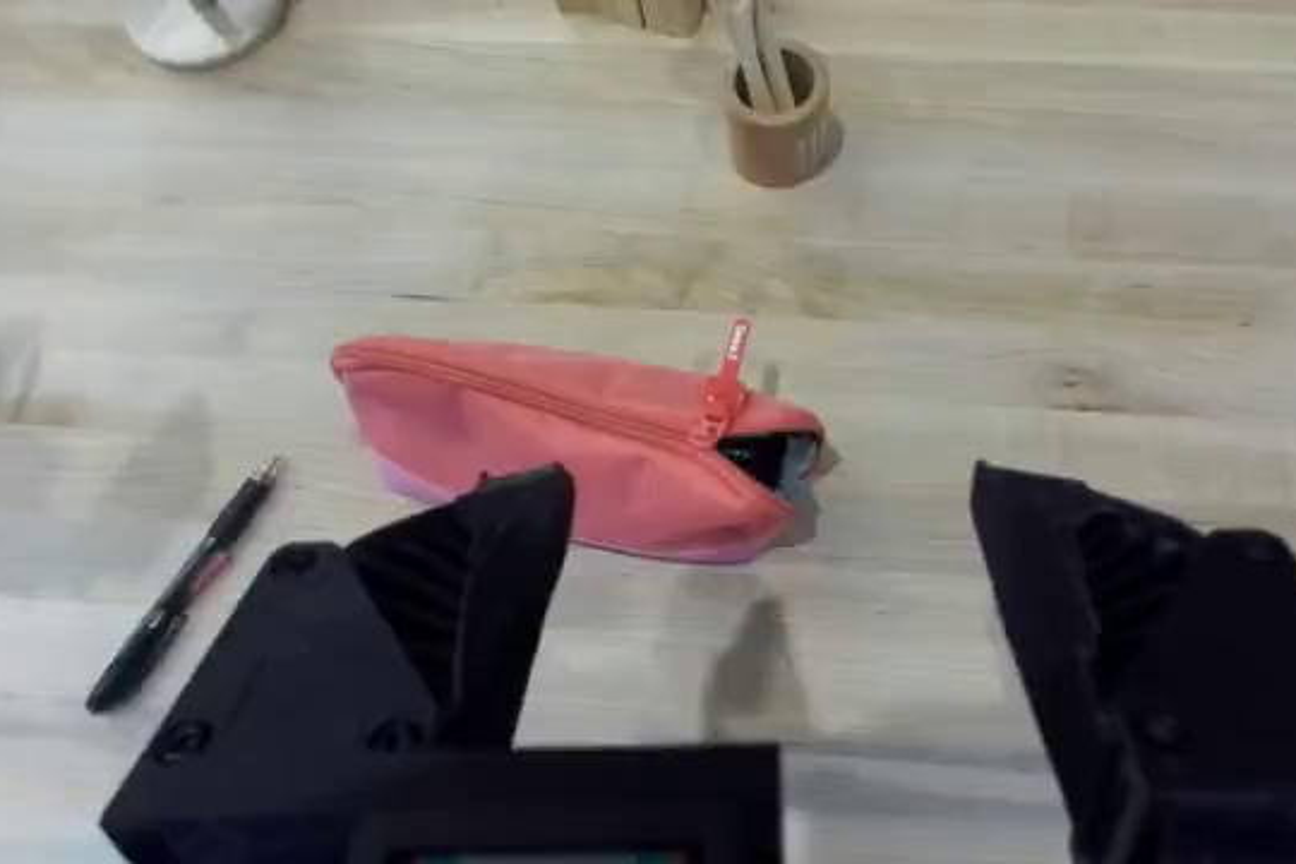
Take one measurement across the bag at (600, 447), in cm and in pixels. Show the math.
Physical size ≈ 23.0 cm
Opposite edges: (377, 458), (823, 437)
Apparent size = √((823 − 377)² + (458 − 437)²) = 446 px
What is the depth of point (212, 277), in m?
0.510
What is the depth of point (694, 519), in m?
0.382
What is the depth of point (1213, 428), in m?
0.454
